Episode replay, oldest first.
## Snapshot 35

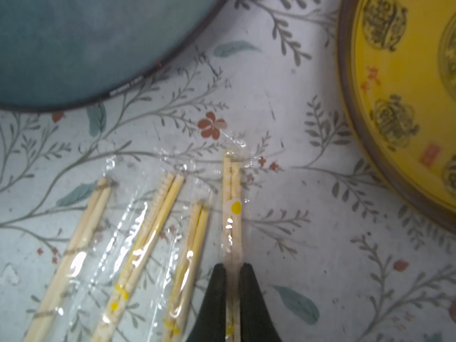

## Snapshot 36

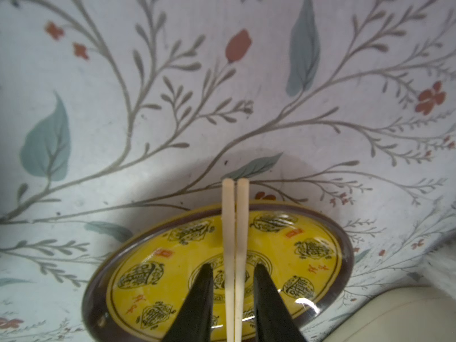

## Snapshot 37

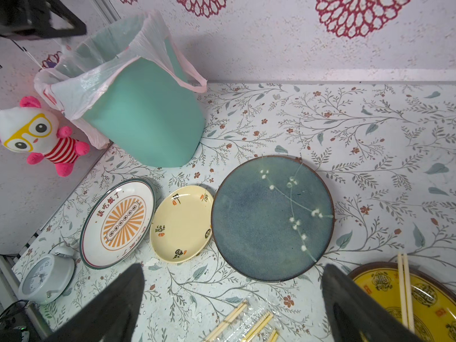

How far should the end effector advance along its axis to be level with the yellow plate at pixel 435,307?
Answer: 76 millimetres
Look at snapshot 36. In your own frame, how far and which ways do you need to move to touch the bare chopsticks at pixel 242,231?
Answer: right 4 millimetres, up 26 millimetres, forward 2 millimetres
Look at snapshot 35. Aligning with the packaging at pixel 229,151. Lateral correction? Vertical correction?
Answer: left 3 millimetres, up 50 millimetres
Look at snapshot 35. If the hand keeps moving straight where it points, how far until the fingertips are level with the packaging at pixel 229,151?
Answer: 31 millimetres
